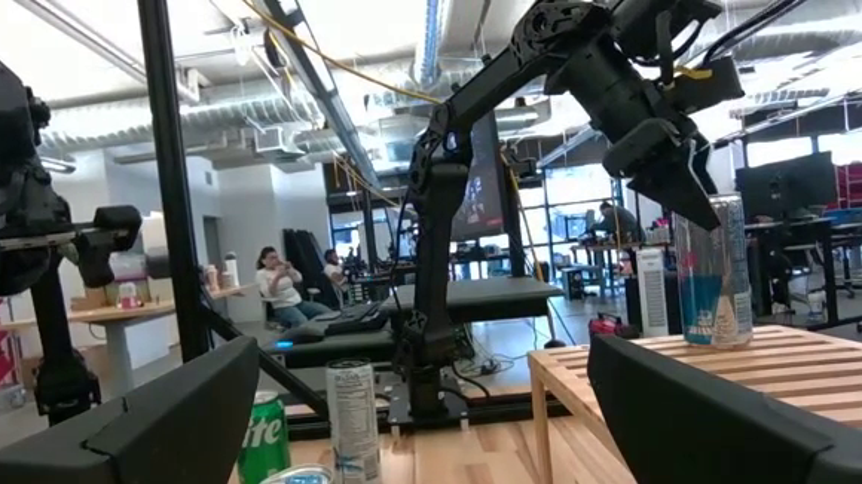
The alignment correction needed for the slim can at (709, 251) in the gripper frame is 273 mm to the right and 77 mm down.
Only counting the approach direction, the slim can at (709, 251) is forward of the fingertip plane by 305 mm.
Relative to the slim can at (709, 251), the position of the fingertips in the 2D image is lower.
